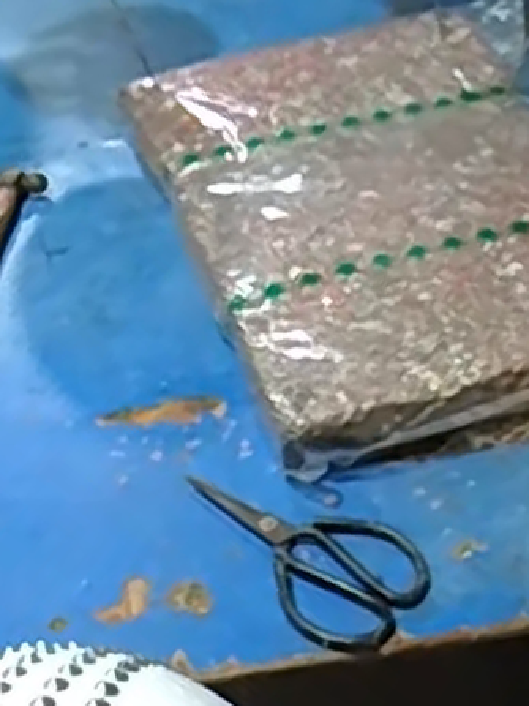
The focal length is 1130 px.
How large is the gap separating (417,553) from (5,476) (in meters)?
0.315

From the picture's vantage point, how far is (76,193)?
1.123 m

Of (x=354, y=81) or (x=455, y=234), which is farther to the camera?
(x=354, y=81)

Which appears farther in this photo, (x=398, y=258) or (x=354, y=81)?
(x=354, y=81)

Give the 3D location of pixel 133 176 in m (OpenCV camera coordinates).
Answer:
(-0.130, -0.174, 1.152)

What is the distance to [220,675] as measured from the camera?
71.5 cm

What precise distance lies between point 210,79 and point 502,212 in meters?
0.371

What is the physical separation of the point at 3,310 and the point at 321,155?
315 millimetres

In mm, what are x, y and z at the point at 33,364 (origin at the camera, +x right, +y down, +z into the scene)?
(-190, 10, 938)

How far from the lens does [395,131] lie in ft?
3.491

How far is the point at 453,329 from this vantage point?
0.855 meters

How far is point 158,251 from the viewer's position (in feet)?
3.431

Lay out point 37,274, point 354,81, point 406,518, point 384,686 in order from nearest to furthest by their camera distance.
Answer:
point 406,518 → point 37,274 → point 354,81 → point 384,686

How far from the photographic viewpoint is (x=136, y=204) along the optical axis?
1102 millimetres

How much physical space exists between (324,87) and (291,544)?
20.39 inches

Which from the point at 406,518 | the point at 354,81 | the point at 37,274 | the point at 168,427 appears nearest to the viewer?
the point at 406,518

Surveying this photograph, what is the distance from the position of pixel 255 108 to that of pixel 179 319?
0.843 feet

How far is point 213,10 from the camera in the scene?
4.605ft

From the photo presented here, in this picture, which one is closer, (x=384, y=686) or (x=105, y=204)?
(x=105, y=204)

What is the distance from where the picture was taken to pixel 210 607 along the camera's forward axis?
0.747 m

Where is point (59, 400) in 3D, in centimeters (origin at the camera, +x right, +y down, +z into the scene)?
(-16.4, 3.9, 90.4)

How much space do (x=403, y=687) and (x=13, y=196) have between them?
680 mm

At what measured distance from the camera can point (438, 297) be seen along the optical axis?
88.5cm
